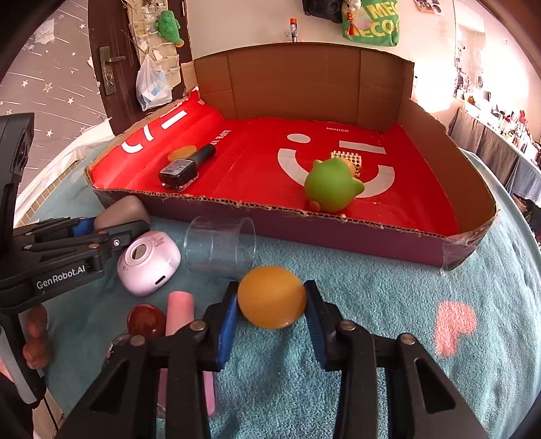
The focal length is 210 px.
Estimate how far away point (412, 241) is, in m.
0.10
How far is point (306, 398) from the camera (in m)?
0.08
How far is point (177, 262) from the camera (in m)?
0.14
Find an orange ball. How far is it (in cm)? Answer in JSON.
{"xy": [272, 297], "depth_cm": 10.5}
